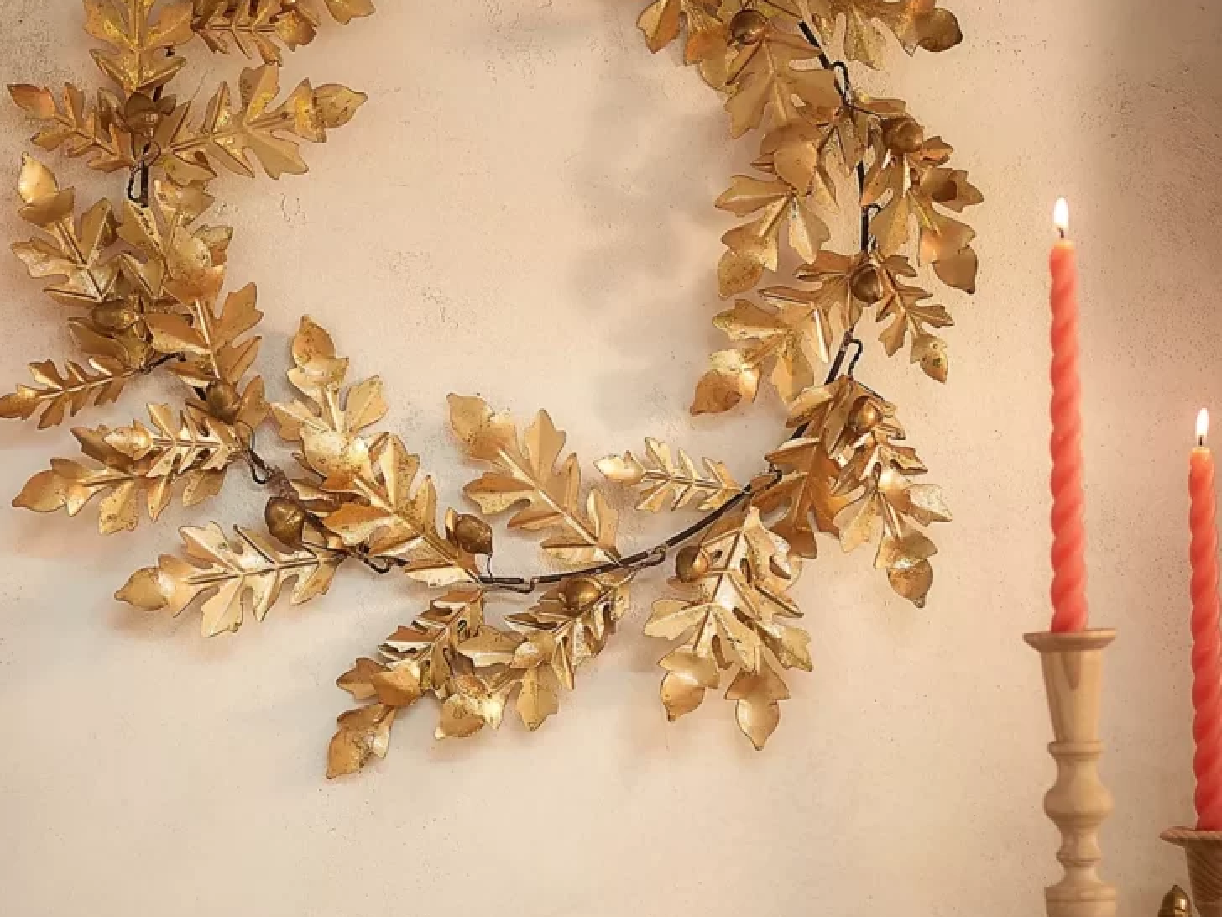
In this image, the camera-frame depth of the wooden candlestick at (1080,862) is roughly 1.19 m.
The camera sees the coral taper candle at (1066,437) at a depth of 1.19 m.
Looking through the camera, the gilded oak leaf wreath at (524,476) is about 1.36 m away.
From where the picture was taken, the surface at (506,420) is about 1.37 m away.
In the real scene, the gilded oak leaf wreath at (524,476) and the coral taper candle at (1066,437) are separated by 0.31 m, point to point.
